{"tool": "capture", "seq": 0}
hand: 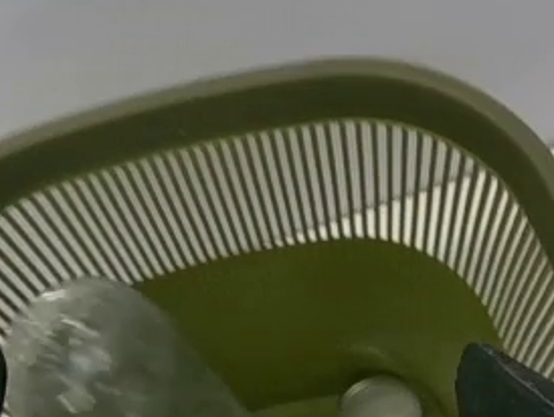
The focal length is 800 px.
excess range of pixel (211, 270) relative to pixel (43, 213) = 6.0 cm.
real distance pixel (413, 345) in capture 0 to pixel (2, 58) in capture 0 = 26.3 cm.
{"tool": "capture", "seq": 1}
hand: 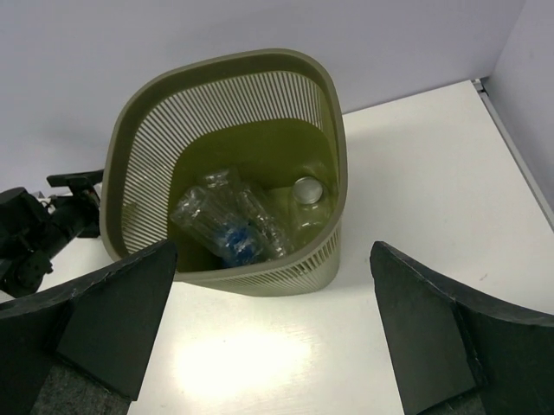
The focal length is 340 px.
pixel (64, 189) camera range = 75.4 cm.
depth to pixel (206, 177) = 50.7 cm.
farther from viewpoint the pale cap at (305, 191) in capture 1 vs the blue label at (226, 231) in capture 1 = The pale cap.
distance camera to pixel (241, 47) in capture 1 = 50.2 cm.
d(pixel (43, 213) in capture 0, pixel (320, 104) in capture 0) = 11.9 cm.
